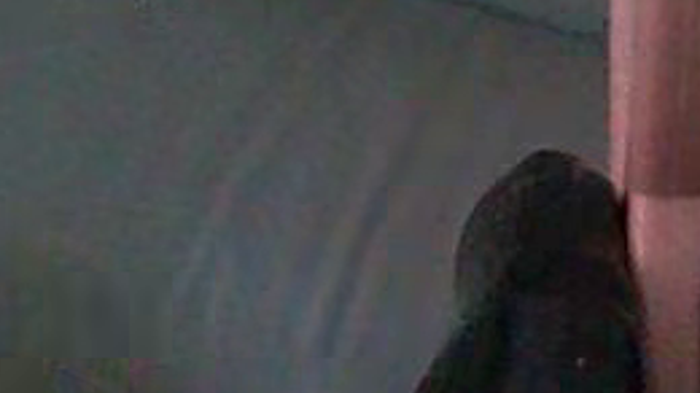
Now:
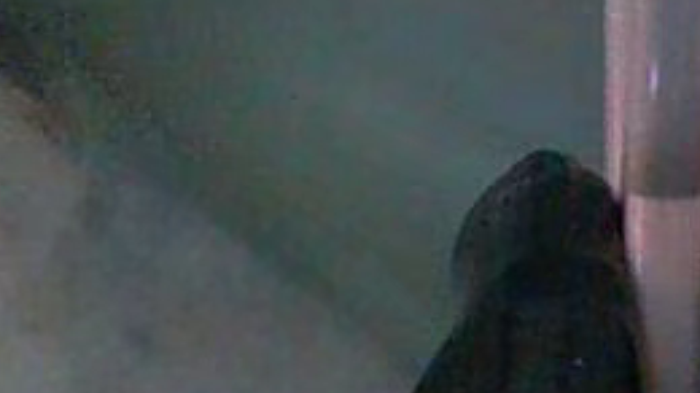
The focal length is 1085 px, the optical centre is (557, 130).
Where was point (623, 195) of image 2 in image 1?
on the gripper
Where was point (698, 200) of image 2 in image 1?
on the gripper
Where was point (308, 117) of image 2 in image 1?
out of view
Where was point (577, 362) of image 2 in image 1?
on the gripper
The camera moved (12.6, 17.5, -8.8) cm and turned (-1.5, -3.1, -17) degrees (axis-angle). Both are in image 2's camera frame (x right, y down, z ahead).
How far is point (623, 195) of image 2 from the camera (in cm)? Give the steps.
In image 1: it moves with the camera, so can't triangulate
Depth by eye ≈ 8.4 cm
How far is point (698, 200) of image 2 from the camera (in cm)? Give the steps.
In image 1: it moves with the camera, so can't triangulate
Depth by eye ≈ 8.2 cm
